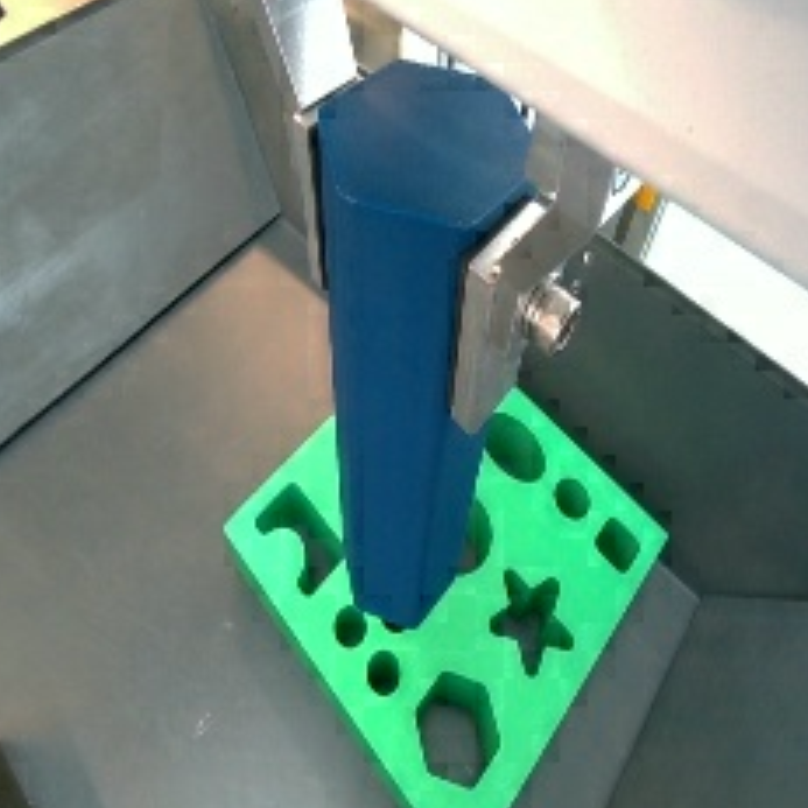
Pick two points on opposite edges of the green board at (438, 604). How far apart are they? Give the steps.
Physical span ≈ 23.0 cm
Opposite edges: (339, 704), (586, 457)
Span in pixels = √((586 - 339)² + (704 - 457)²) = 349 px
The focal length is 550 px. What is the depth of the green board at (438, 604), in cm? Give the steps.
Depth = focal length × physical span / span in pixels = 550 × 23.0 / 349 = 36.2 cm
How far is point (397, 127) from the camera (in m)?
0.12
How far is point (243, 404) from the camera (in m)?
0.50
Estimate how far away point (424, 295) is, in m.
0.12
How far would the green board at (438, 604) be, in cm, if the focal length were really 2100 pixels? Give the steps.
Depth = focal length × physical span / span in pixels = 2100 × 23.0 / 349 = 138.4 cm
